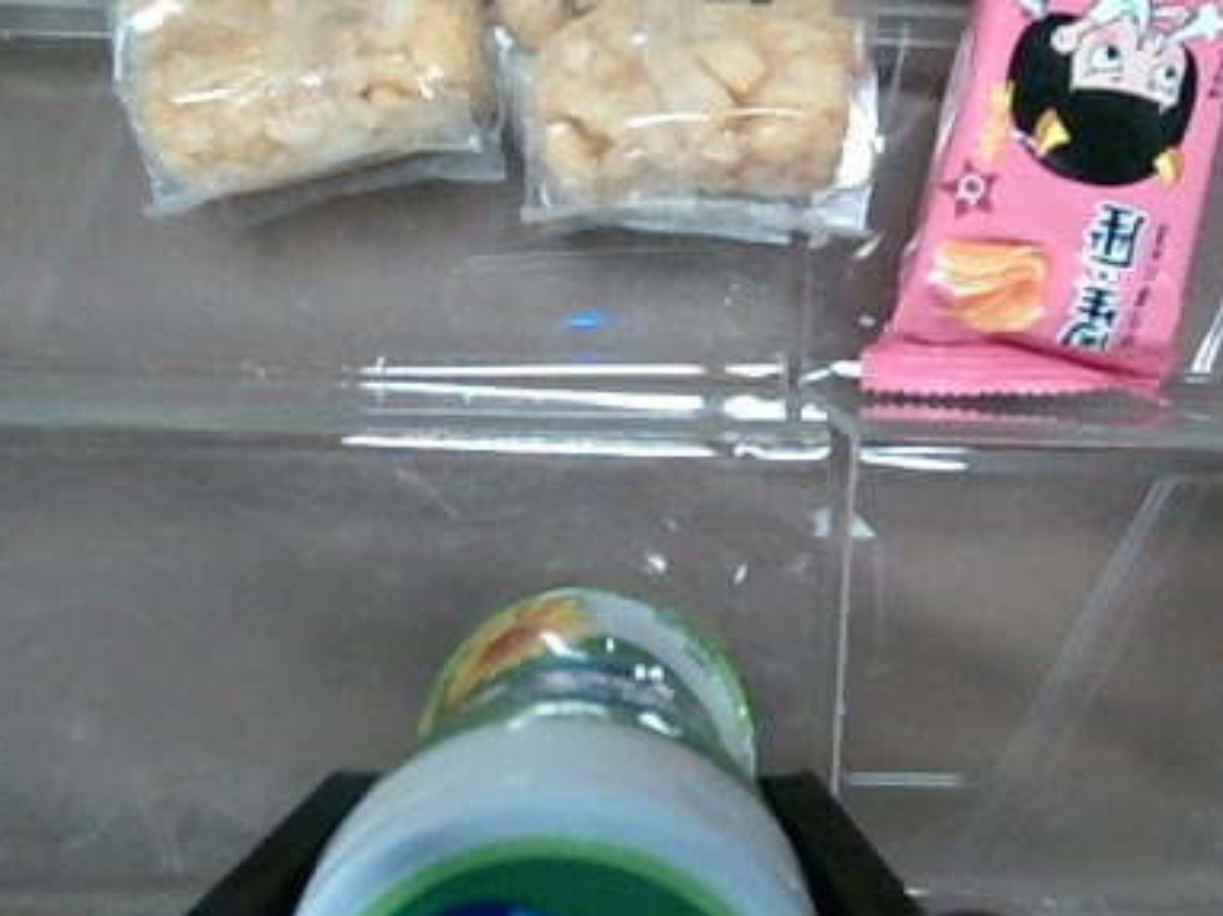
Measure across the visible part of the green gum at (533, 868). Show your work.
Physical span ≈ 4.4 cm
Endpoints: (314, 868), (799, 868)
Apparent span = 799 - 314 = 485 px
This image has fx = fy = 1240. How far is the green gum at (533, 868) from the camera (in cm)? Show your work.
Depth = focal length * physical span / apparent span = 1240 * 4.4 / 485 = 11.2 cm
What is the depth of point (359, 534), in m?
0.278
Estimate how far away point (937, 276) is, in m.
0.218
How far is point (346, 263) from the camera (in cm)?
27.6
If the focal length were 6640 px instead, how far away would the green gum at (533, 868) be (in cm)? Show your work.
Depth = focal length * physical span / apparent span = 6640 * 4.4 / 485 = 60.2 cm
